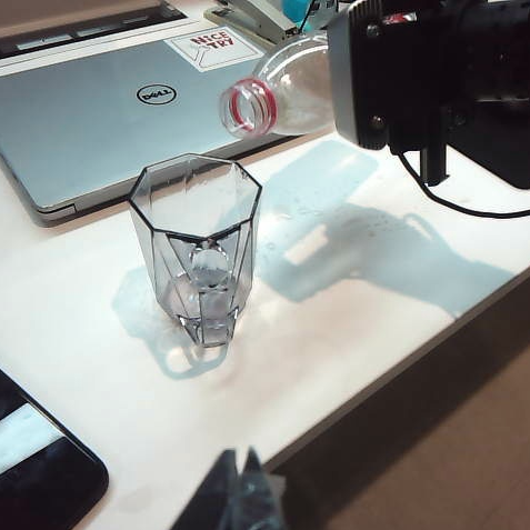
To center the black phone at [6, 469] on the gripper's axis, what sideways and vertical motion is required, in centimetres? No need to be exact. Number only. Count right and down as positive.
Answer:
(-15, 15)
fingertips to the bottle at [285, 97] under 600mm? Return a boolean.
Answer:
true
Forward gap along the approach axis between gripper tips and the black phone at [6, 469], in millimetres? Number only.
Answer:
125
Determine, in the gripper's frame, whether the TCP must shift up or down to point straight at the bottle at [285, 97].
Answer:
up
